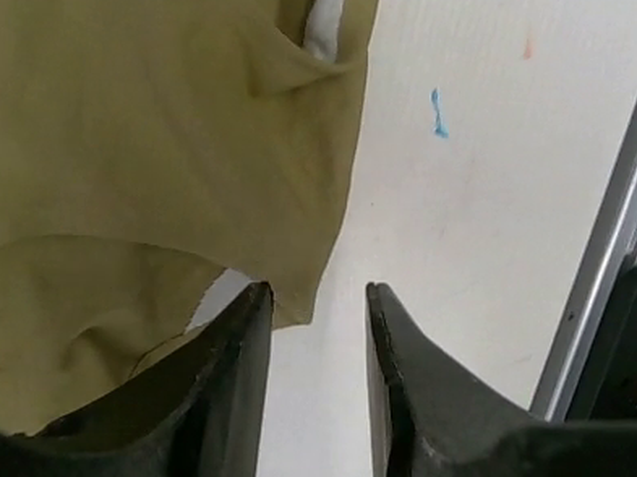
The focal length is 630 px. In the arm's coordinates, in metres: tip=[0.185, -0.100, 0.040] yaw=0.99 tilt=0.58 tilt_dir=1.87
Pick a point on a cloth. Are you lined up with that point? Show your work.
Cloth: pixel (83, 119)
Spot straight below the gripper: (281, 235)
Error right in the picture ≈ -0.046 m
Error up in the picture ≈ 0.037 m
Picture right, in the arm's axes = (cos(yaw), sin(yaw)) = (cos(0.99), sin(0.99)) = (0.549, 0.836)
Picture up, in the arm's axes = (-sin(yaw), cos(yaw)) = (-0.836, 0.549)
Move = error right × picture right + error up × picture up = -0.046 × (0.549, 0.836) + 0.037 × (-0.836, 0.549) = (-0.056, -0.018) m
Goal = tip + move = (0.185, -0.100) + (-0.056, -0.018) = (0.129, -0.118) m
Length of the move = √((-0.056)² + (-0.018)²) = 0.059 m
Lined up (within 0.02 m)? 0.059 ≥ 0.02, so no
